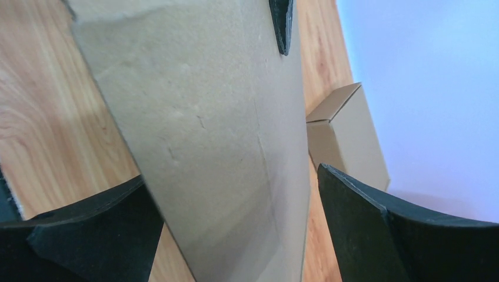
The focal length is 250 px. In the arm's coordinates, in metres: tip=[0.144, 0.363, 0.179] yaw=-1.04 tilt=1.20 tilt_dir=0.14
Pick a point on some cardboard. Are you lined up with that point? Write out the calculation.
Cardboard: pixel (343, 144)
Where the gripper would land if lowered straight down: (135, 175)
Offset right in the image ≈ 0.349 m
Offset up in the image ≈ 0.059 m
Image right, in the arm's axes = (cos(yaw), sin(yaw)) = (cos(-1.04), sin(-1.04)) = (0.506, -0.862)
Image up, in the arm's axes = (-sin(yaw), cos(yaw)) = (0.862, 0.506)
Move = offset right × image right + offset up × image up = 0.349 × (0.506, -0.862) + 0.059 × (0.862, 0.506) = (0.227, -0.271) m
Target = tip + move = (0.144, 0.363) + (0.227, -0.271) = (0.371, 0.092) m
Distance to move = √(0.227² + (-0.271)²) = 0.354 m
Lined up (within 0.02 m)? 0.354 ≥ 0.02, so no
